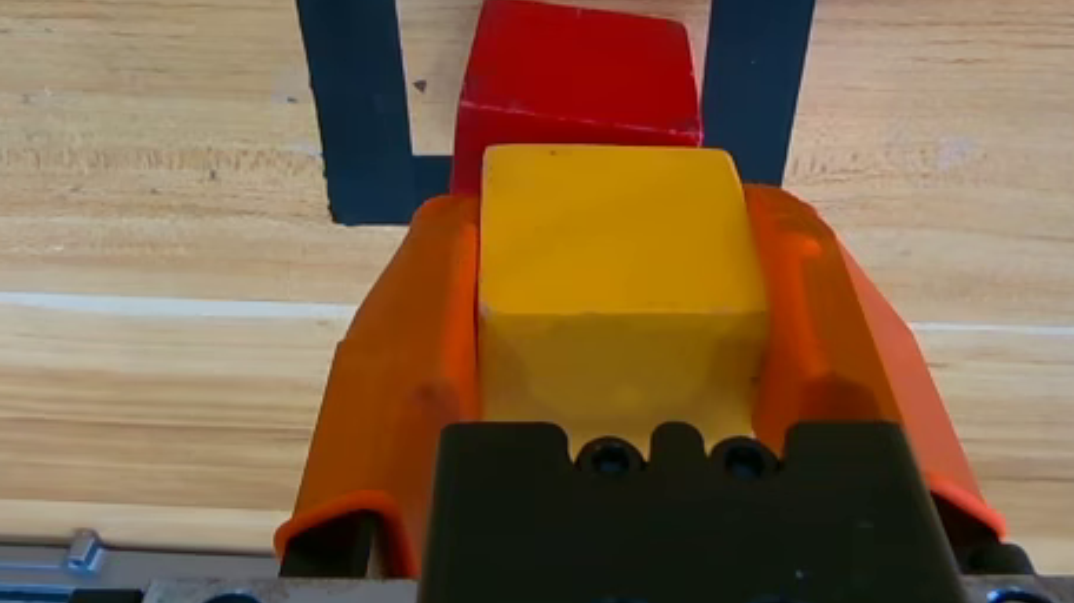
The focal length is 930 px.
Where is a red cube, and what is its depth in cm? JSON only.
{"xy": [559, 74], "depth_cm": 15.9}
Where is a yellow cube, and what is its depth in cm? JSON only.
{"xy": [622, 290], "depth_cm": 12.2}
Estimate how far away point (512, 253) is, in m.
0.126
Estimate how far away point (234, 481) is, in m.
0.278
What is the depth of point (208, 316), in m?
0.236
